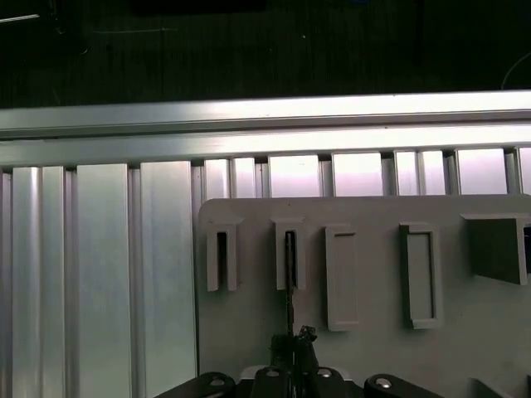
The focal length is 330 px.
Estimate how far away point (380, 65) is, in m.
1.025
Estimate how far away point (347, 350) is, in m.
0.193
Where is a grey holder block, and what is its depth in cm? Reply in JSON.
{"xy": [496, 246], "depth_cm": 17.4}
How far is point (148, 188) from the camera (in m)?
0.202
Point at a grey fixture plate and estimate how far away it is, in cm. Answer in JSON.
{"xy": [449, 327], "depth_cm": 19.4}
